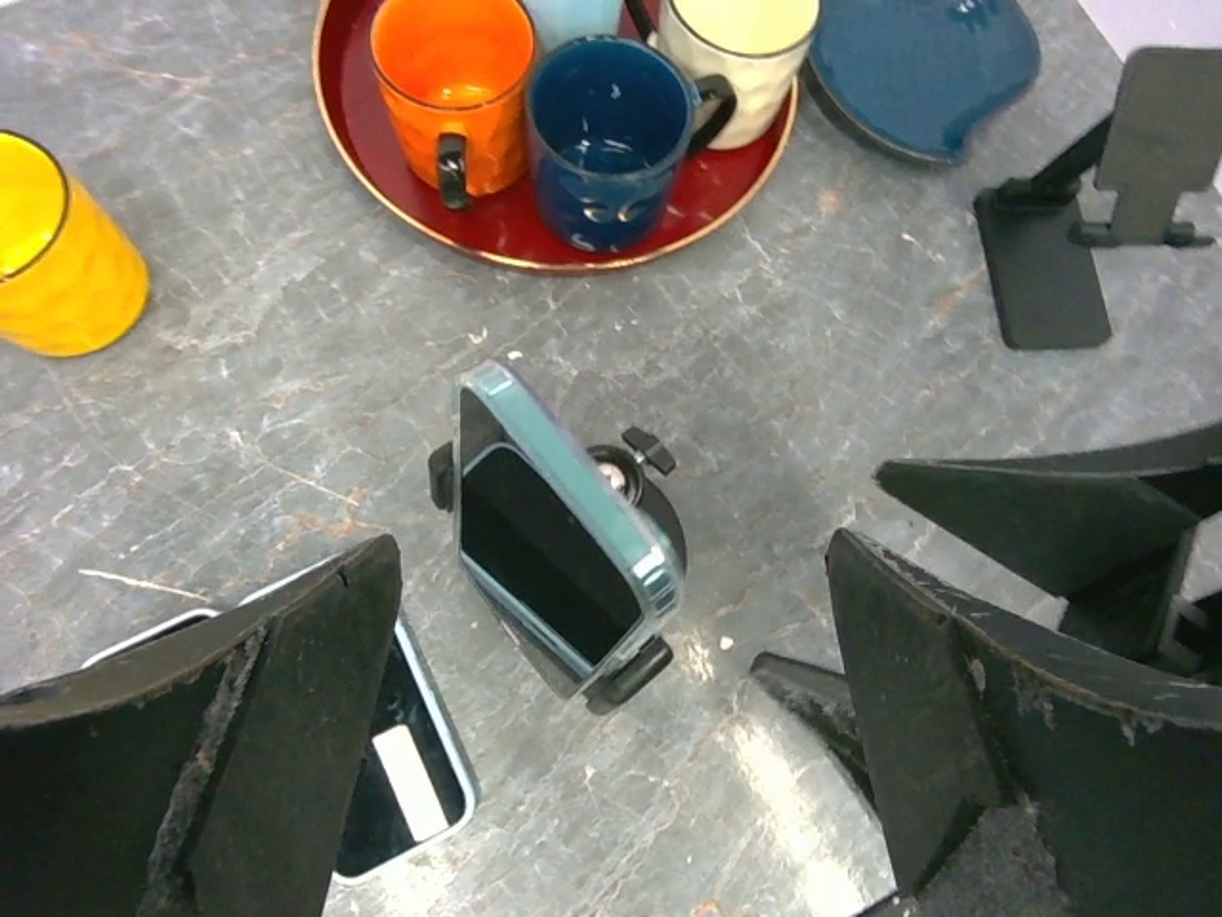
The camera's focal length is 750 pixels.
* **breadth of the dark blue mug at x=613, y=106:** 9 centimetres.
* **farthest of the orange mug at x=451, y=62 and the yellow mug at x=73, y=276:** The orange mug.
